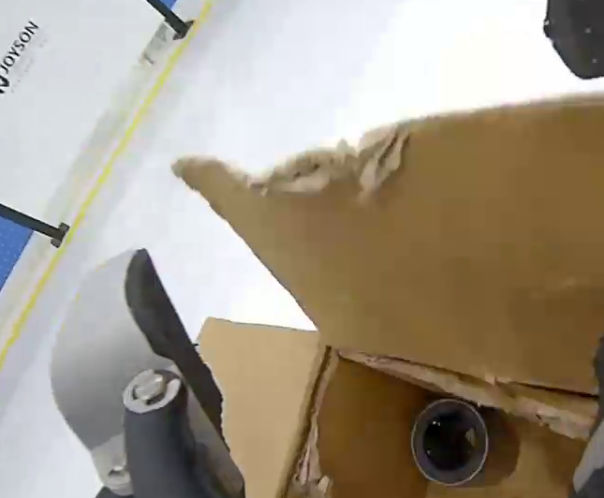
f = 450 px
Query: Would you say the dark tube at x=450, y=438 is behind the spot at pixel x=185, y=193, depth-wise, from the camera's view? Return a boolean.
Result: false
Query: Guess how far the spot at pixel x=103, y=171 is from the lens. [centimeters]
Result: approximately 274.6 centimeters
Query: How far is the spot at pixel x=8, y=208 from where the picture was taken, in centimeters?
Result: approximately 261.2 centimeters
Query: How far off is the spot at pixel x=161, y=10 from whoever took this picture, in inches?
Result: approximately 111.9 inches
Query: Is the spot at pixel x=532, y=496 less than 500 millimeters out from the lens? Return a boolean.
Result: true
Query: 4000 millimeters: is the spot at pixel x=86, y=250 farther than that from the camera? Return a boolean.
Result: false
